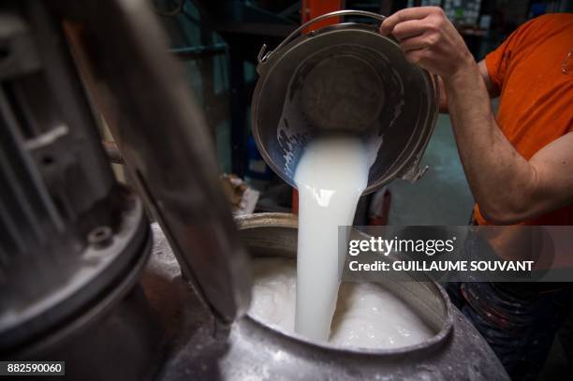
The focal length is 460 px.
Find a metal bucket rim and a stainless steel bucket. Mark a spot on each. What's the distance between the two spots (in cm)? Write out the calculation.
Metal bucket rim: pixel (346, 28), depth ≈ 64.3 cm
Stainless steel bucket: pixel (344, 98), depth ≈ 83.6 cm
Offset in the image plane ≈ 6.3 cm
Depth offset = 83.6 − 64.3 = 19.3 cm
Straight-line distance = √(offset in the image plane² + depth offset²) = √(6.3² + 19.3²) = 20.3 cm
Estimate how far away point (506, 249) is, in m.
0.89
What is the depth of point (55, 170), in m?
0.34
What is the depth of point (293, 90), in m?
0.80
